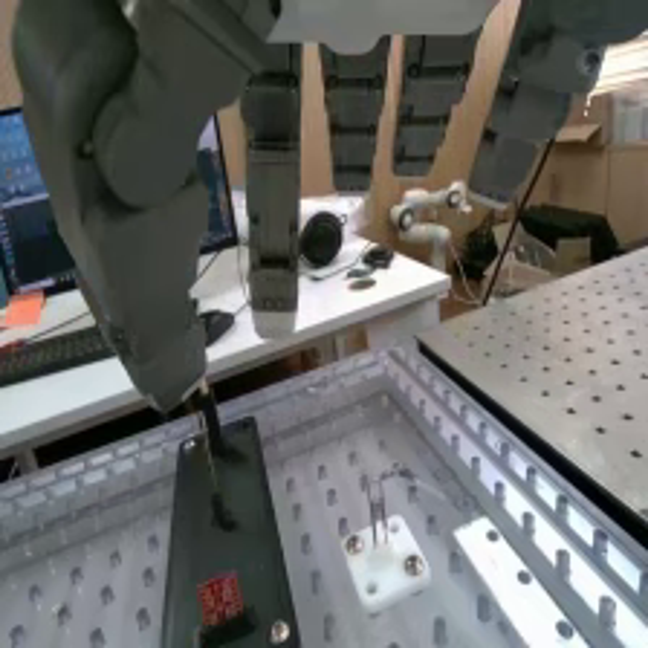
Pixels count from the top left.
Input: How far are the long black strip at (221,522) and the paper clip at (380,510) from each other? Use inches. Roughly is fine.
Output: 4
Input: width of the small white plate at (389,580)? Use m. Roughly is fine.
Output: 0.04
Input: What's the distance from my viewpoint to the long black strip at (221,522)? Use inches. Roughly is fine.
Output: 10
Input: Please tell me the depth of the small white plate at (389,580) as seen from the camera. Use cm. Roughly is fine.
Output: 21
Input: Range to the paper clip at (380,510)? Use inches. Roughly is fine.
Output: 10
